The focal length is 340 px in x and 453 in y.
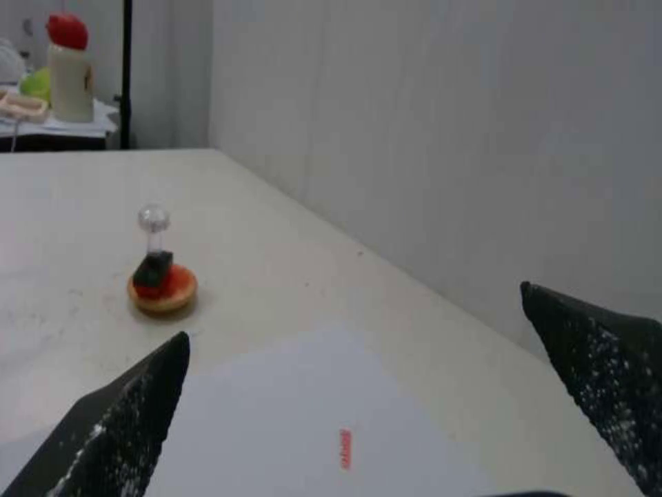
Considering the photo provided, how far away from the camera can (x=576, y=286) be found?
39.1 cm

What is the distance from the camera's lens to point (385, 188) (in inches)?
21.54

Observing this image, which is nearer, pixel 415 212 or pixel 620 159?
pixel 620 159

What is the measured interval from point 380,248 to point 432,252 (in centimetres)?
9.6

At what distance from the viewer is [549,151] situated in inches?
15.54

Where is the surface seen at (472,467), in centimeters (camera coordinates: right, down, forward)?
(12.9, 14.9, 30.5)

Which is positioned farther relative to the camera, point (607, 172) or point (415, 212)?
point (415, 212)

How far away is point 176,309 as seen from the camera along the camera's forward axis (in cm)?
39.0

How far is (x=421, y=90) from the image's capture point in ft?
1.62

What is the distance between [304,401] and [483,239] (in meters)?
0.29

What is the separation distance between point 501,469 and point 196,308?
0.35m

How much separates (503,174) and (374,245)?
223 millimetres

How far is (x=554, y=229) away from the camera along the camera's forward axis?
15.64 inches

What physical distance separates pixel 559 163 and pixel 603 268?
100mm

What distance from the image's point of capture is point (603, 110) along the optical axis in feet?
1.19

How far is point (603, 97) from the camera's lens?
1.190 ft

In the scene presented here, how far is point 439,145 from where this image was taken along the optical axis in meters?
0.48

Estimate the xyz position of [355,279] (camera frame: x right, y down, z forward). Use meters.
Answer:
(0.037, 0.033, 0.516)

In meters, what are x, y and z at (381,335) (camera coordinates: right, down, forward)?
(0.063, 0.081, 0.424)

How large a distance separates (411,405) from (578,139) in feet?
0.96
